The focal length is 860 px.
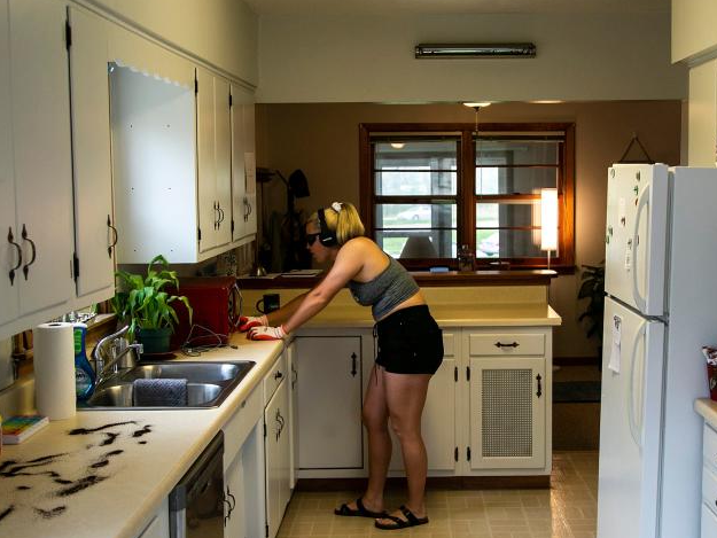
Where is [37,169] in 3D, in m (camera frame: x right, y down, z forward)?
(-0.78, -0.25, 2.15)

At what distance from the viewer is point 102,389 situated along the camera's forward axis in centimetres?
310

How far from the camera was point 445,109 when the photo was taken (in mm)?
7525

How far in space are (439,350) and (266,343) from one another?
85 cm

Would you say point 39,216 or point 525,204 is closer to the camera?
point 39,216

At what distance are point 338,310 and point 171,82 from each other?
189 cm

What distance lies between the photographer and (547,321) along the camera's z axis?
441cm

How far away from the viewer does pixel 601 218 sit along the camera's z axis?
24.8 ft

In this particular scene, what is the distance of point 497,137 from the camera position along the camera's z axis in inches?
300

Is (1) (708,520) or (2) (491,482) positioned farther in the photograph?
(2) (491,482)

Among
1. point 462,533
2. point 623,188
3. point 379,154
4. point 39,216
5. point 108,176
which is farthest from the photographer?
point 379,154

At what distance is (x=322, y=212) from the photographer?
4027mm

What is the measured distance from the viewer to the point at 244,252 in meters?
5.34

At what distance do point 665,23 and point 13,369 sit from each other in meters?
3.81

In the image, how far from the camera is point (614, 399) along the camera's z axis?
11.0 ft

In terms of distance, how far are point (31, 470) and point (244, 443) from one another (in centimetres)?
127

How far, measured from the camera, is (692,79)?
369 centimetres

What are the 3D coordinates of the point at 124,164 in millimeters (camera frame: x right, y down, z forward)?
(-950, -427, 3553)

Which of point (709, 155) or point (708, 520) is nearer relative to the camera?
point (708, 520)

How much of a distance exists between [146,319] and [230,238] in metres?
0.85

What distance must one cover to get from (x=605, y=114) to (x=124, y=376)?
5505 mm

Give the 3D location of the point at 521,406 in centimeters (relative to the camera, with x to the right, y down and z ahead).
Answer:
(86, 73, 449)

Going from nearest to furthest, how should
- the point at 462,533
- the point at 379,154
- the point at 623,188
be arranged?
the point at 623,188
the point at 462,533
the point at 379,154
